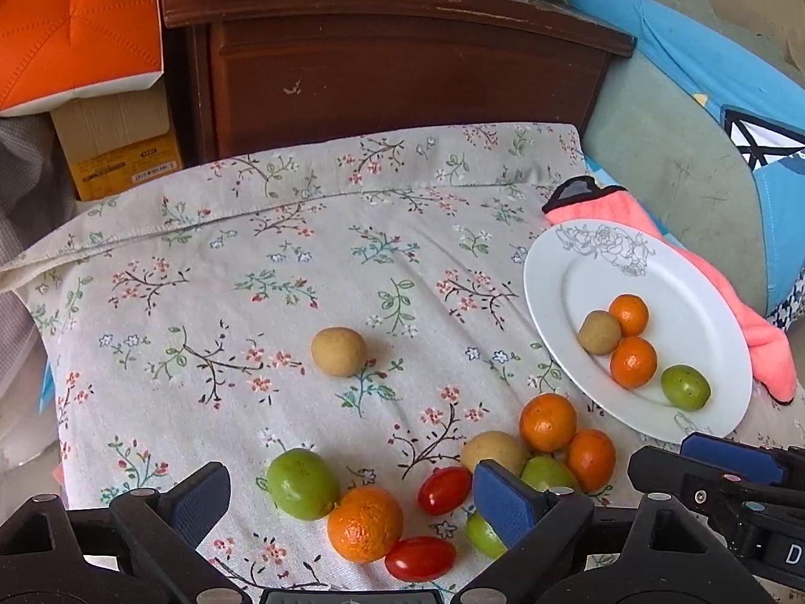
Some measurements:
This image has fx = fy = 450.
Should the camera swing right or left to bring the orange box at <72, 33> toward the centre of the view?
left
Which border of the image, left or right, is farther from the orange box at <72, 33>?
right
